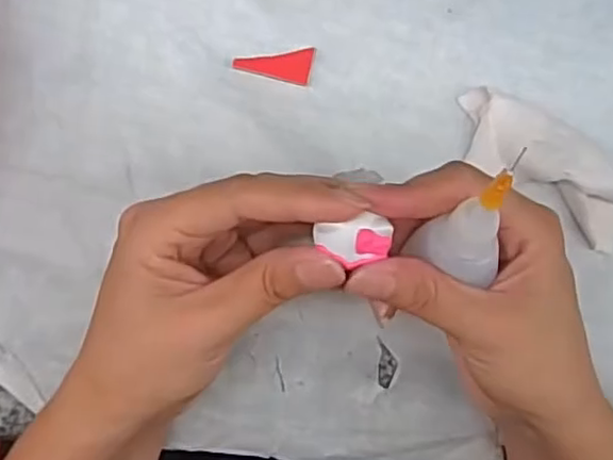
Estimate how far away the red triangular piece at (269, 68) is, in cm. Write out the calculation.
Endpoints: (232, 67), (315, 56)
True size ≈ 3.7 cm
Apparent size = √((315 - 232)² + (67 - 56)²) = 84 px
Focal length ≈ 690 px
Depth = focal length · true size / apparent size = 690 · 3.7 / 84 = 30.4 cm
